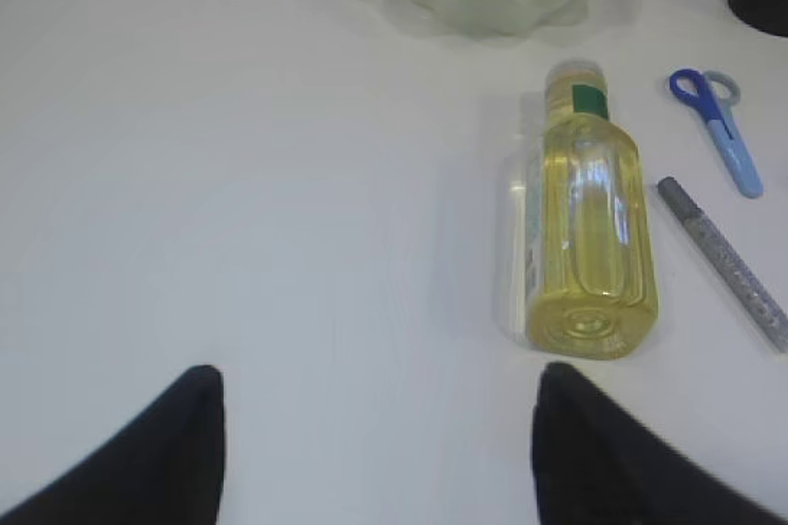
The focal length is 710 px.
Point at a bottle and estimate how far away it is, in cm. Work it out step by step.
Location: (582, 228)
Edges: (527, 211), (645, 211)
Apparent size = 645 − 527 = 118 px
Actual size ≈ 6.3 cm
Depth = focal length × actual size ÷ apparent size = 710 × 6.3 ÷ 118 = 37.9 cm
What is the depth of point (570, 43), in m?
0.566
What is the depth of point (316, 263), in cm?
42.3
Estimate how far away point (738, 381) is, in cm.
38.5
